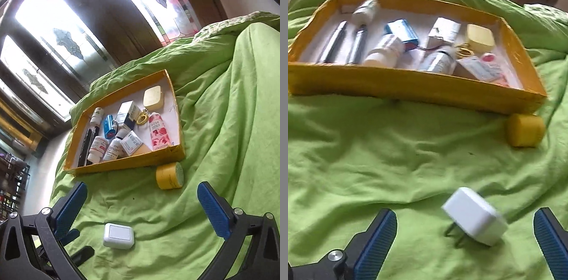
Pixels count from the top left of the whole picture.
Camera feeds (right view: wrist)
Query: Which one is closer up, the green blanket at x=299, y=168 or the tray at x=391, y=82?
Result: Of the green blanket at x=299, y=168 and the tray at x=391, y=82, the lower depth value goes to the green blanket.
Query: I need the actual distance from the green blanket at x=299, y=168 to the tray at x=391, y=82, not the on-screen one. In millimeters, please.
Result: The real-world distance between the green blanket at x=299, y=168 and the tray at x=391, y=82 is approximately 118 millimetres.
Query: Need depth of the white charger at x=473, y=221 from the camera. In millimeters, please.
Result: The white charger at x=473, y=221 has a depth from the camera of 132 millimetres.
